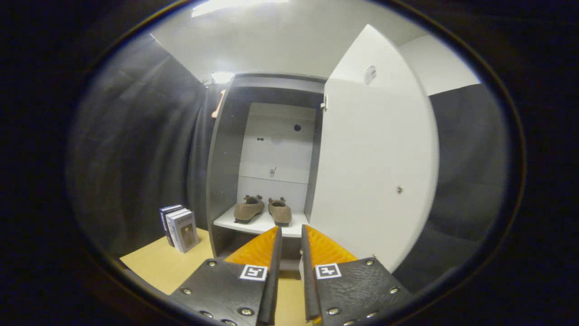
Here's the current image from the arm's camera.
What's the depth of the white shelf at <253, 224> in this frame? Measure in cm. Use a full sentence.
Relative to the camera, the white shelf at <253, 224> sits at a depth of 48.2 cm.
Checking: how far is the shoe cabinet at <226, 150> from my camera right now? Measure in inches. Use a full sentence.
From the viewpoint of this photo, the shoe cabinet at <226, 150> is 21.2 in away.
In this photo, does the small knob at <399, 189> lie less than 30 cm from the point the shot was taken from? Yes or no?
yes
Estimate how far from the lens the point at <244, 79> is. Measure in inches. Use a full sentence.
The point at <244, 79> sits 18.2 in from the camera.
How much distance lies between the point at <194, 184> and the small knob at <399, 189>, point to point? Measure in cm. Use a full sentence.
In the real scene, the point at <194, 184> and the small knob at <399, 189> are separated by 116.0 cm, point to point.
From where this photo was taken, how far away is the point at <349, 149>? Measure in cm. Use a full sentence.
The depth of the point at <349, 149> is 28.4 cm.
